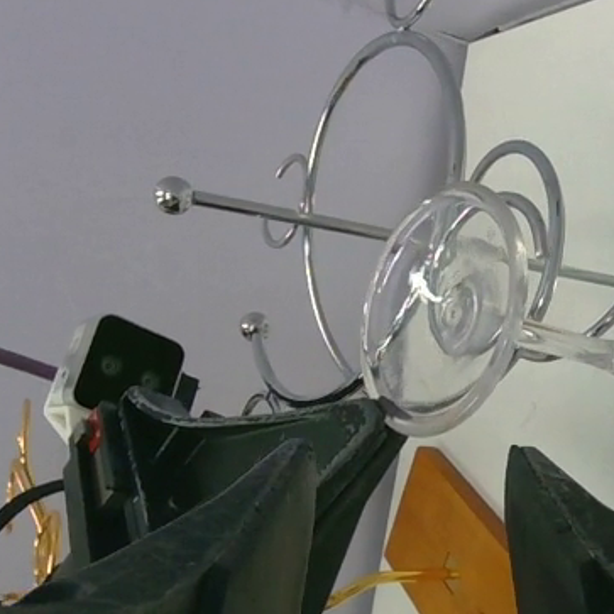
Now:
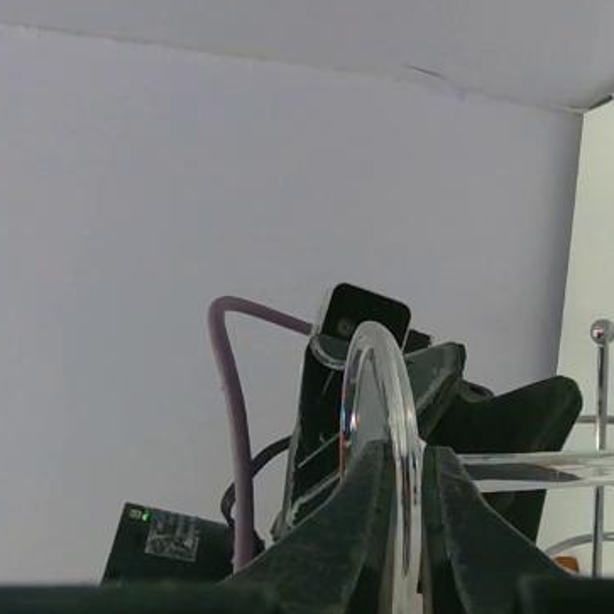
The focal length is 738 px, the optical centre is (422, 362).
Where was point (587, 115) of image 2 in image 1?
[472, 46]
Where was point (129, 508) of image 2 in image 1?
moved
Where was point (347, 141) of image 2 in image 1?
[218, 37]
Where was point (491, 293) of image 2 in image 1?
[363, 222]
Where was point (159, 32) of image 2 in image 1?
out of view
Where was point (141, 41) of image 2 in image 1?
out of view
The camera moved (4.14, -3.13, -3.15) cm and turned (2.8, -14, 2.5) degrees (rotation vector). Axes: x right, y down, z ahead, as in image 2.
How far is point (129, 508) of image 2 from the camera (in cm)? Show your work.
Same point in image 1: it moved, so can't triangulate
Depth by eye ≈ 30.8 cm
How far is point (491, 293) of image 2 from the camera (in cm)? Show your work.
Same point in image 1: (363, 222)
Lens distortion: small
Corrected for the turn = (363, 222) rotated by (-2.8, 14, -2.5) degrees = (539, 257)
Disparity in x = 539 - 491 = 48 px
Pixels from centre = 539 - 422 = 117 px
Depth = (focal length · move right - pixels from centre · move ahead) / disparity = (738 · 4.14 - 117 · (-3.15)) / 48 = (3055.32 - (-368.55)) / 48 = 3423.87 / 48 = 71.3 cm
